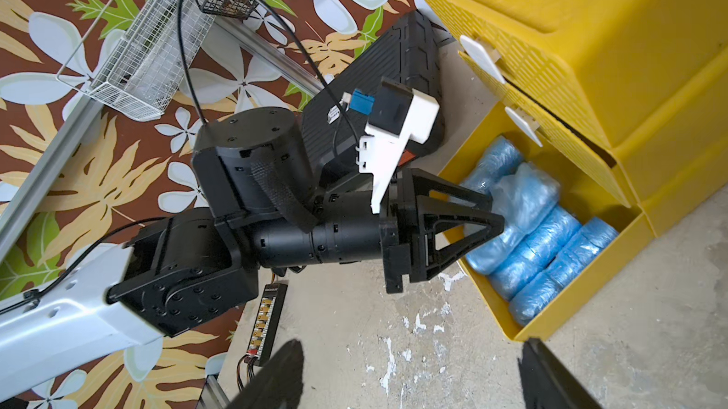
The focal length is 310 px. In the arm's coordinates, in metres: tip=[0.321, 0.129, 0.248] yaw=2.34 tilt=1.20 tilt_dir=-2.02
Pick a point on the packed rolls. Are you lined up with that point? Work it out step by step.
Packed rolls: pixel (543, 240)
Spot straight below the gripper: (610, 391)
Error right in the picture ≈ -0.011 m
Error up in the picture ≈ 0.108 m
Picture right, in the arm's axes = (cos(yaw), sin(yaw)) = (cos(2.34), sin(2.34)) = (-0.696, 0.718)
Picture up, in the arm's axes = (-sin(yaw), cos(yaw)) = (-0.718, -0.696)
Move = error right * picture right + error up * picture up = -0.011 * (-0.696, 0.718) + 0.108 * (-0.718, -0.696) = (-0.070, -0.083) m
Target = tip + move = (0.321, 0.129) + (-0.070, -0.083) = (0.251, 0.046) m
Length of the move = sqrt((-0.070)^2 + (-0.083)^2) = 0.109 m
Lined up (within 0.02 m)? 0.109 >= 0.02, so no
